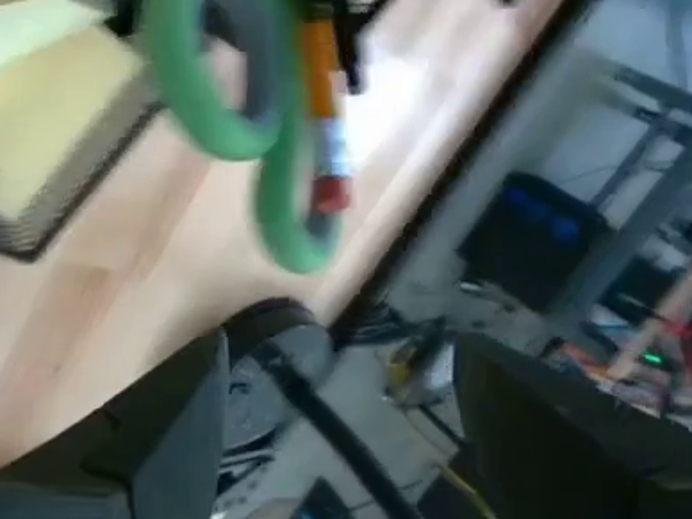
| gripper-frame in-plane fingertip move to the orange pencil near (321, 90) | left by 1 centimeter, up by 4 centimeters |
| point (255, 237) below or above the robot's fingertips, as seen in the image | above |
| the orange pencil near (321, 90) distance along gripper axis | 4 centimeters |
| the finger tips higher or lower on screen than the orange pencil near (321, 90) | lower |
